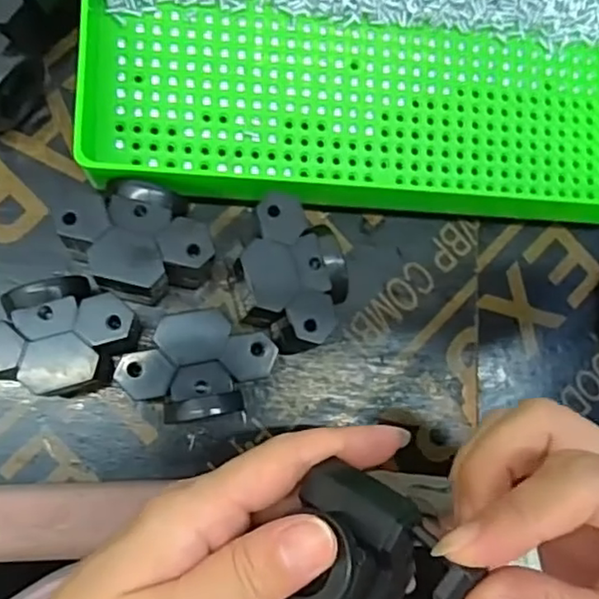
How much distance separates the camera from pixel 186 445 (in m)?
0.26

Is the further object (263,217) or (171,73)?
(171,73)

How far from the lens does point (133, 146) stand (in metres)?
0.27

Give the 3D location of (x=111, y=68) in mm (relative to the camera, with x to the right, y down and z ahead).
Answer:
(-77, -93, 267)

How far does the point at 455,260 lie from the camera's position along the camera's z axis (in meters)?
0.30

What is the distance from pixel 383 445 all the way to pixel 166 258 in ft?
0.34

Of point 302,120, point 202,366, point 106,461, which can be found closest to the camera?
point 202,366

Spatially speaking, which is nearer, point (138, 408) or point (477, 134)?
point (138, 408)

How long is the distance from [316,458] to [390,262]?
0.363 ft

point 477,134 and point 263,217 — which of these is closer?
point 263,217

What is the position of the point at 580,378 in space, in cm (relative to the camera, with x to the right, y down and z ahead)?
(13.0, 3.8, 29.9)

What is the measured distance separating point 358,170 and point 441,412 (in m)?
0.11

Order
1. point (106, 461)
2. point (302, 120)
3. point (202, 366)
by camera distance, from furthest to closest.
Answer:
point (302, 120) > point (106, 461) > point (202, 366)

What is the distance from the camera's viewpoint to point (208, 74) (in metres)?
0.28

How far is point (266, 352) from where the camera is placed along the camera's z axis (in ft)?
0.76

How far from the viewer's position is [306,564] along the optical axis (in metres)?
0.18

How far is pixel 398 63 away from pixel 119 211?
0.465 ft

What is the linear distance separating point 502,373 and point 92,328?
182mm

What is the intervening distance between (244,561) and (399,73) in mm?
215

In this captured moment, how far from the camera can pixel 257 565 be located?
182 millimetres

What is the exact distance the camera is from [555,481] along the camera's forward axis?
180 millimetres

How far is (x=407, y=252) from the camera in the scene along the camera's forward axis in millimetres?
294

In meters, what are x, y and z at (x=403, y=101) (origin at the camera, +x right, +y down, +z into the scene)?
(0.045, -0.085, 0.289)
